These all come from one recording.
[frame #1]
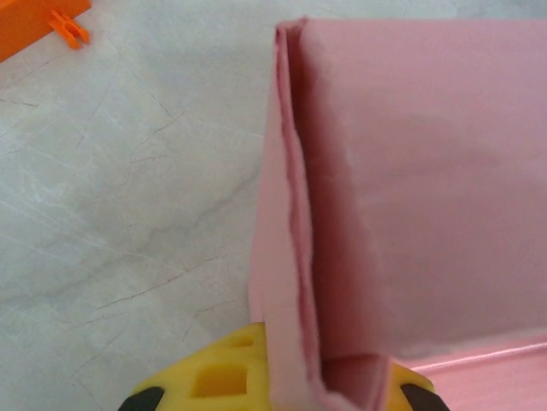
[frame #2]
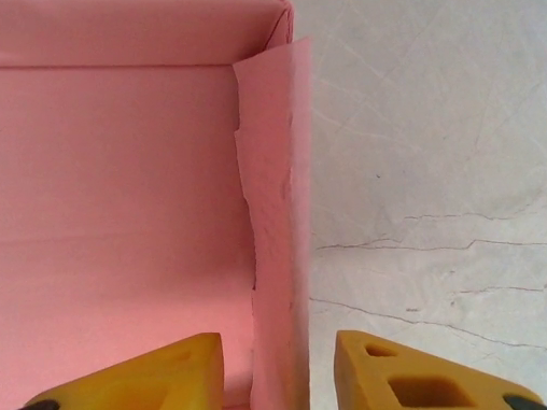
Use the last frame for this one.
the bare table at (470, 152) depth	12.6 cm
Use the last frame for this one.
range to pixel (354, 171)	12.0 cm
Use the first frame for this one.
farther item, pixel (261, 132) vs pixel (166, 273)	pixel (261, 132)
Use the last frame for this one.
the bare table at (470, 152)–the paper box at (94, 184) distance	10.6 cm
